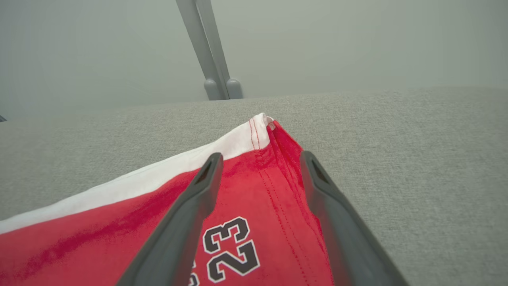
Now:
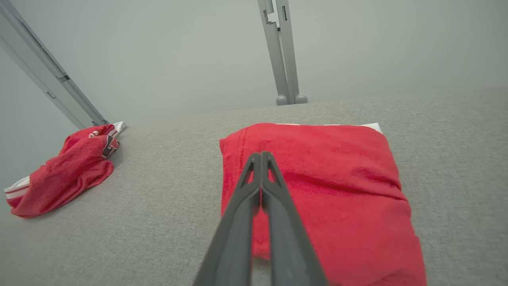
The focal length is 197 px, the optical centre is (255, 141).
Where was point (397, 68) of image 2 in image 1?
[335, 53]
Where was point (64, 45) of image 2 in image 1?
out of view
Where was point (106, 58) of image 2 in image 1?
out of view
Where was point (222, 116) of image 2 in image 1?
[97, 122]
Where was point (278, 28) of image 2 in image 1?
out of view
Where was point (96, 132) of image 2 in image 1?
out of view
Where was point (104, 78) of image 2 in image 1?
out of view
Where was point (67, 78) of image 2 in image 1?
out of view
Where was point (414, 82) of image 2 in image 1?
[352, 70]
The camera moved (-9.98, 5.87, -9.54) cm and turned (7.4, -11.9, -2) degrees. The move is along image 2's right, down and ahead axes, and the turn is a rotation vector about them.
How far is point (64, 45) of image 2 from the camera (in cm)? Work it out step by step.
Same point in image 1: out of view, so can't triangulate
Depth ≈ 79.4 cm
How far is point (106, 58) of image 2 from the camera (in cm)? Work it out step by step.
Same point in image 1: out of view, so can't triangulate
Depth ≈ 78.8 cm
